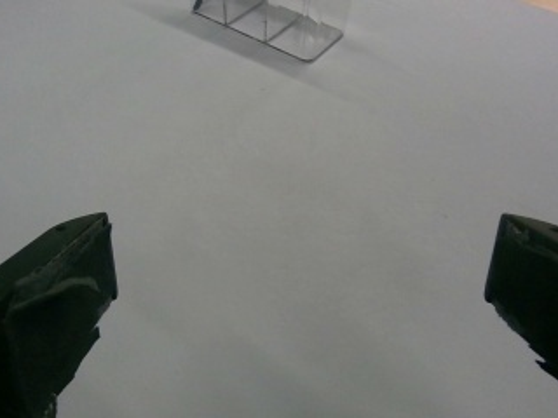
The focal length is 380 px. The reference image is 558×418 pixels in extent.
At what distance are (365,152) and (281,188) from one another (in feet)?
0.206

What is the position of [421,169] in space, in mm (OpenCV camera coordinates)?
(88, -25, 241)

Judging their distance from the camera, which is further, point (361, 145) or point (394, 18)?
point (394, 18)

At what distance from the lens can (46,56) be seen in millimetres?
284

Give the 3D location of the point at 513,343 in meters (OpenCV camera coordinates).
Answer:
(0.109, 0.063, 0.180)

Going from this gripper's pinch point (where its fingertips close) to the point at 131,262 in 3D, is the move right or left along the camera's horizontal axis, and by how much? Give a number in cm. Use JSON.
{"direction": "left", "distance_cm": 8.0}

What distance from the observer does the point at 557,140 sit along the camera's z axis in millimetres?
263

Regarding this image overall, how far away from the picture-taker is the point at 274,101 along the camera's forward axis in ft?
0.882

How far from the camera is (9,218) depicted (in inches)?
7.93

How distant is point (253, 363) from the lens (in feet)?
0.551

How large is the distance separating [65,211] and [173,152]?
71 millimetres

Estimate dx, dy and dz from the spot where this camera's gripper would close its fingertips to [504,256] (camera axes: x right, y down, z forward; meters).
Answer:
(0.044, 0.004, -0.030)

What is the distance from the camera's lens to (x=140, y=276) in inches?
7.38

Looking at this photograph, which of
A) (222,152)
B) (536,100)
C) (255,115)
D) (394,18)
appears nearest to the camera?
(222,152)

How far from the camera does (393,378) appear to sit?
0.551 feet

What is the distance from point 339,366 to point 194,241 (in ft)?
0.311

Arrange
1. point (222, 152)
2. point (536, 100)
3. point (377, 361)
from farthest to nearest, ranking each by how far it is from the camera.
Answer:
point (536, 100) > point (222, 152) > point (377, 361)

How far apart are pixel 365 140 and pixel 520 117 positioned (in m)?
0.119

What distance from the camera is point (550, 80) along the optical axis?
0.303 metres

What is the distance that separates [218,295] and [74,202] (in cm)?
10.1

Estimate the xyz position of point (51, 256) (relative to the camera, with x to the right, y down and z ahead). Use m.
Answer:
(-0.041, 0.009, 0.066)

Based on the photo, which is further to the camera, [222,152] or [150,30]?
[150,30]

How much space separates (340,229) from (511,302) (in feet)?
0.429

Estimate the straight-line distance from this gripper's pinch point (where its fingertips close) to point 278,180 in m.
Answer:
0.118

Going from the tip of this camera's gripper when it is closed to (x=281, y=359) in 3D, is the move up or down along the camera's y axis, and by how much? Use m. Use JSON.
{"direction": "down", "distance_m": 0.061}

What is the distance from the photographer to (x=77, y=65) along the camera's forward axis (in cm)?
28.0

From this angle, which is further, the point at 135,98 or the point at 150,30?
the point at 150,30
